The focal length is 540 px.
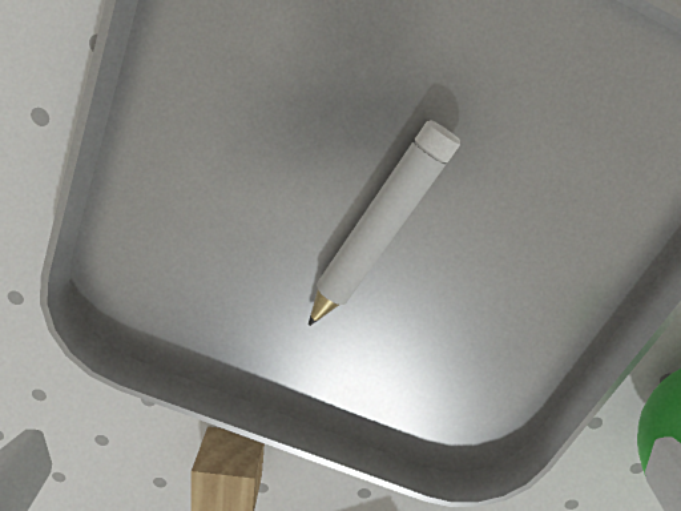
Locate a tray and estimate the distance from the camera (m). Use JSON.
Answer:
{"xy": [287, 167], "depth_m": 0.186}

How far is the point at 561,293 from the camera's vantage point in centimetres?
20.1

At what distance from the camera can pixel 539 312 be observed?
0.673 feet

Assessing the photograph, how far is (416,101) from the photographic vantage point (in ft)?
0.575

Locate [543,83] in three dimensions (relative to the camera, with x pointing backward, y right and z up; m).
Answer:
(-0.172, 0.064, 0.054)

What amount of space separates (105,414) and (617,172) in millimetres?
225

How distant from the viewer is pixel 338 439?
230 millimetres

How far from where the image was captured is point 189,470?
0.815 feet

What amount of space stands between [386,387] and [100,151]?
139 millimetres

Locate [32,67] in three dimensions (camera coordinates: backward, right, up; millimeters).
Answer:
(-178, -101, 62)

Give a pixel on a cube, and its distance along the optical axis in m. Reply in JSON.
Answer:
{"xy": [226, 473], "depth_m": 0.216}

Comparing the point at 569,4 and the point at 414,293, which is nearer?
the point at 569,4

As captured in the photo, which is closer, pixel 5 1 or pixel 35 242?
pixel 5 1

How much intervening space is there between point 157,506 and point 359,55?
0.730ft

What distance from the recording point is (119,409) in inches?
9.27

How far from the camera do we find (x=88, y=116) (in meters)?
0.165

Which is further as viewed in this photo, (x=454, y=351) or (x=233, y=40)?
(x=454, y=351)

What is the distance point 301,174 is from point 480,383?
111 millimetres

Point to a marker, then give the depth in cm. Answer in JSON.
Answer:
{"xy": [385, 217], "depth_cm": 17.8}

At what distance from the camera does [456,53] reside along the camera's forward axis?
169 millimetres
